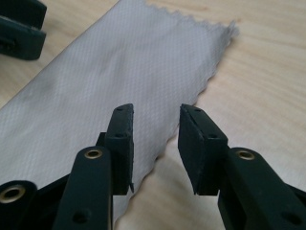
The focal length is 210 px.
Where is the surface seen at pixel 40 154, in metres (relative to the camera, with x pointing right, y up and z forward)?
(-0.078, -0.028, 0.138)

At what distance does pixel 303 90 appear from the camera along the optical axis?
0.482ft

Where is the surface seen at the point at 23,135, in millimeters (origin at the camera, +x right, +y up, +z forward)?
(-96, -15, 147)

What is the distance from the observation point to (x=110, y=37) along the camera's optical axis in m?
0.190

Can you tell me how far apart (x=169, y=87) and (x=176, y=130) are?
0.117 ft

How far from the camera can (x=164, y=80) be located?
160mm

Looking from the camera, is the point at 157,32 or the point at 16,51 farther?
the point at 157,32

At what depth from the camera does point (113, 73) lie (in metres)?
0.168

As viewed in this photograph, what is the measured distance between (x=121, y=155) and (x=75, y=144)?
7.8cm

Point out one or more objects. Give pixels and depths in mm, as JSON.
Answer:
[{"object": "cloth", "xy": [104, 91], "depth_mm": 160}]

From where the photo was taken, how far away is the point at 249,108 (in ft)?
0.469

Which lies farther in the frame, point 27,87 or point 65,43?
point 65,43

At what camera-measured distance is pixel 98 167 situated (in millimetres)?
64

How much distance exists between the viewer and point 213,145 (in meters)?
0.074

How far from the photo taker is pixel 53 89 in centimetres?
16.6

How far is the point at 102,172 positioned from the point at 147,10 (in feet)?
0.612

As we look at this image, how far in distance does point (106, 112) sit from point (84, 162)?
0.286 feet
